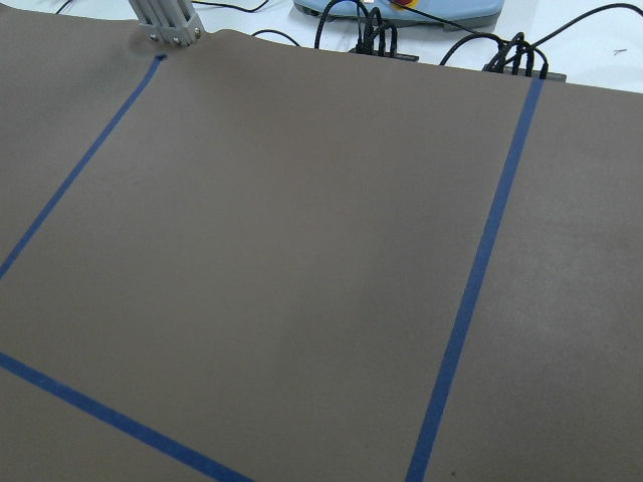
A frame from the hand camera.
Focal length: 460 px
Q: Judging by depth only, is the spot at (x=456, y=439) nearer to the viewer than the spot at (x=186, y=378)? Answer yes or no.
A: Yes.
Q: i need the depth for the spot at (x=467, y=218)
Give it in cm. Tell me briefly.
A: Estimated at 36.8 centimetres.
Q: Depth estimate for the spot at (x=123, y=90), please. Give it in cm. Tell me briefly.
A: Maybe 52.4 centimetres.
Q: Work out how much farther the spot at (x=21, y=33) lies from the camera than the spot at (x=343, y=388) does. Give it in cm. Tell me briefly.
A: The gap is 30.4 centimetres.
Q: What distance separates the spot at (x=406, y=443) from the camera, in cm? Tell me briefly.
A: About 29.7 centimetres.
